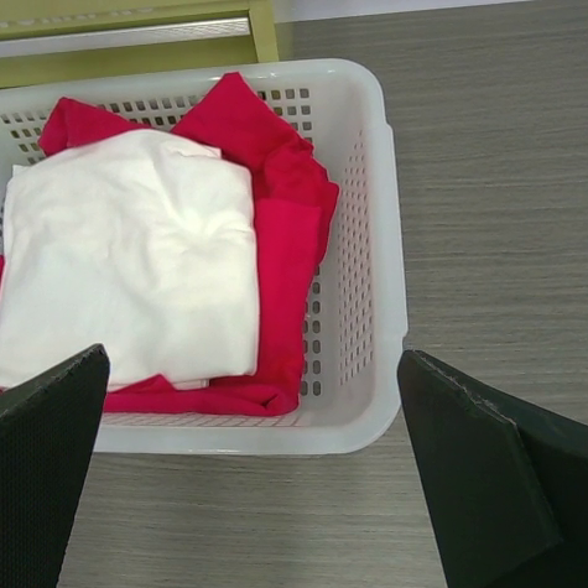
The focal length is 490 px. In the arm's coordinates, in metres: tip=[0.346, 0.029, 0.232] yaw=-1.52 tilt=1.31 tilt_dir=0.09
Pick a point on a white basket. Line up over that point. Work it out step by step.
White basket: at (367, 410)
Going straight down, the gripper lands at: (291, 424)
Gap right in the image ≈ 0.038 m
Gap up in the image ≈ 0.006 m
Image right, in the arm's axes = (cos(yaw), sin(yaw)) = (cos(-1.52), sin(-1.52)) = (0.051, -0.999)
Image up, in the arm's axes = (-sin(yaw), cos(yaw)) = (0.999, 0.051)
Move = gap right × image right + gap up × image up = 0.038 × (0.051, -0.999) + 0.006 × (0.999, 0.051) = (0.008, -0.038) m
Goal = tip + move = (0.346, 0.029) + (0.008, -0.038) = (0.354, -0.009) m
Distance to move = √(0.008² + (-0.038)²) = 0.039 m
Lined up already (within 0.02 m)? 0.039 ≥ 0.02, so no
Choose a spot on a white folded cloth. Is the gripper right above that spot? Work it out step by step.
White folded cloth: at (133, 260)
Going straight down, the gripper lands at: (291, 424)
Gap right in the image ≈ -0.112 m
Gap up in the image ≈ 0.124 m
Image right, in the arm's axes = (cos(yaw), sin(yaw)) = (cos(-1.52), sin(-1.52)) = (0.051, -0.999)
Image up, in the arm's axes = (-sin(yaw), cos(yaw)) = (0.999, 0.051)
Move = gap right × image right + gap up × image up = -0.112 × (0.051, -0.999) + 0.124 × (0.999, 0.051) = (0.118, 0.118) m
Goal = tip + move = (0.346, 0.029) + (0.118, 0.118) = (0.464, 0.147) m
Distance to move = √(0.118² + 0.118²) = 0.167 m
Lined up (within 0.02 m)? 0.167 ≥ 0.02, so no
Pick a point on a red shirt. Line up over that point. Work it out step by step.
Red shirt: at (286, 237)
Going straight down, the gripper lands at: (291, 424)
Gap right in the image ≈ -0.005 m
Gap up in the image ≈ 0.141 m
Image right, in the arm's axes = (cos(yaw), sin(yaw)) = (cos(-1.52), sin(-1.52)) = (0.051, -0.999)
Image up, in the arm's axes = (-sin(yaw), cos(yaw)) = (0.999, 0.051)
Move = gap right × image right + gap up × image up = -0.005 × (0.051, -0.999) + 0.141 × (0.999, 0.051) = (0.141, 0.012) m
Goal = tip + move = (0.346, 0.029) + (0.141, 0.012) = (0.487, 0.041) m
Distance to move = √(0.141² + 0.012²) = 0.142 m
Lined up already (within 0.02 m)? 0.142 ≥ 0.02, so no
